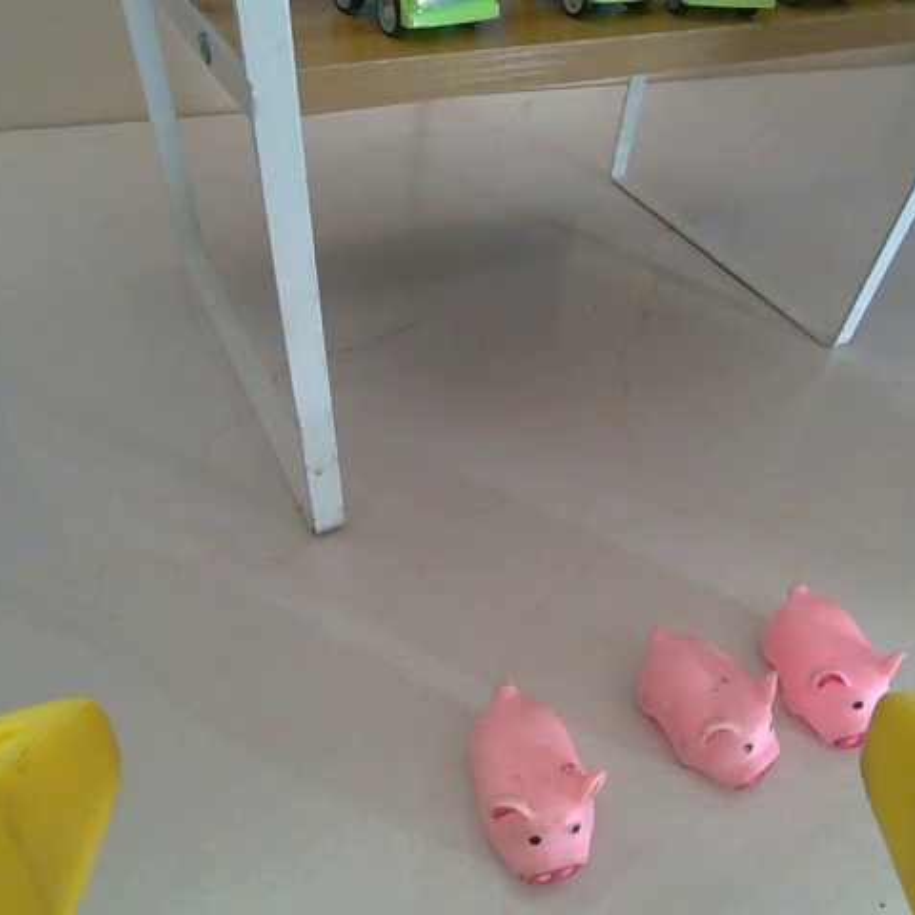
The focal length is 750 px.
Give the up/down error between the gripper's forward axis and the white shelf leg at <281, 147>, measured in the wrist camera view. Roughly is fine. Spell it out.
up six centimetres
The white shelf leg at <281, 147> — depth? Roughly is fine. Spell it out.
eighteen centimetres
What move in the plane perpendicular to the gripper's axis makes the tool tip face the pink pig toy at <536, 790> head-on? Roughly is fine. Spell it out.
right one centimetre, down nine centimetres
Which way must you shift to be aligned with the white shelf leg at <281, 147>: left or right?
left
